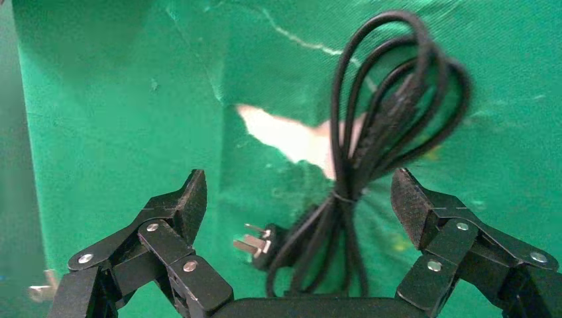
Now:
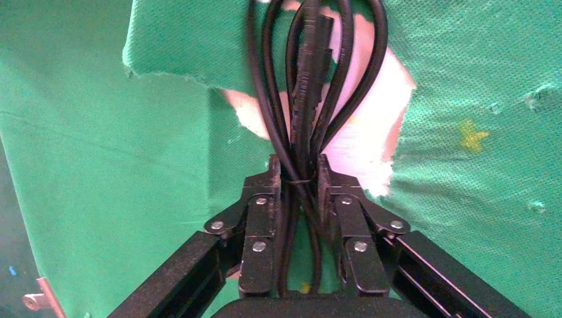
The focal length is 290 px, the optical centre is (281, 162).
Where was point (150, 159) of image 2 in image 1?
[166, 160]
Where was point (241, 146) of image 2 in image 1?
[248, 150]
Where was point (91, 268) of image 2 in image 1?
hidden
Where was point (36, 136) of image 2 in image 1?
[64, 136]
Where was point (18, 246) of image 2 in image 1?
[31, 238]
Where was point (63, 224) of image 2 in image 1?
[78, 218]
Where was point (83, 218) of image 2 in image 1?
[98, 212]
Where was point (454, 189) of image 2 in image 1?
hidden
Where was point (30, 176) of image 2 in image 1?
[52, 173]
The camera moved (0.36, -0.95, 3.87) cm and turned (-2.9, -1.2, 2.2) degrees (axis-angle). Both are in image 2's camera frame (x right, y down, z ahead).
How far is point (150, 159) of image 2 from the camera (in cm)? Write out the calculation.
Match in image 1: (166, 160)
Lens distortion: small
Corrected for the turn = (166, 160) rotated by (2.9, 1.2, -2.2) degrees = (173, 150)
Disparity in x = 173 − 150 = 23 px
Pixels from centre = 173 − 281 = -108 px
Depth = (focal length × move right − pixels from centre × move ahead) / disparity = (290 × 0.36 − (-108) × 3.87) / 23 = (104.4 − (-417.96)) / 23 = 522.36 / 23 = 22.7 cm
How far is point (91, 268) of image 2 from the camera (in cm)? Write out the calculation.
Match in image 1: hidden, so can't triangulate
Estimated depth ≈ 31.3 cm
